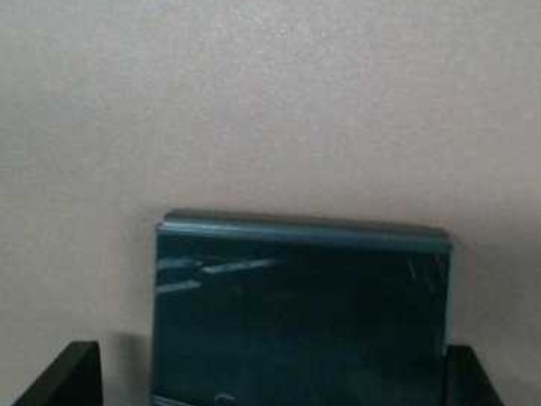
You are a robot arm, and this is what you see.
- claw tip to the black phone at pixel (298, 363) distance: 0.02 metres
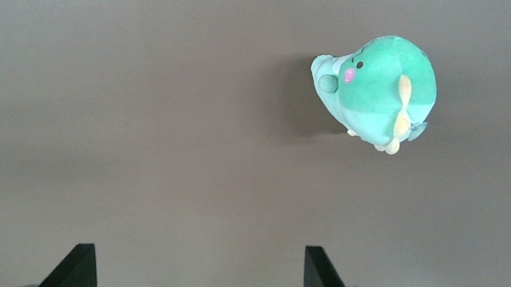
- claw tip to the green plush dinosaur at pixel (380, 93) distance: 0.29 metres
